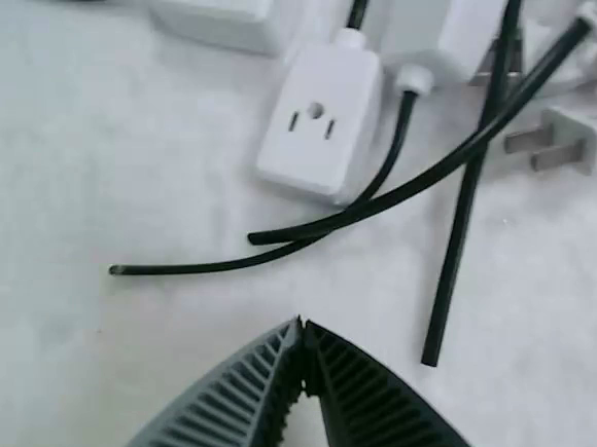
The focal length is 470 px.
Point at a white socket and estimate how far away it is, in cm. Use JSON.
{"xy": [320, 123], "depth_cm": 12.5}
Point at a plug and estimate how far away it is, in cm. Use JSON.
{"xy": [576, 139], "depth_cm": 11.6}
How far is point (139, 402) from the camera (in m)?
0.140
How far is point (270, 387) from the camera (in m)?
0.100
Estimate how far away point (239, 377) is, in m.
0.102
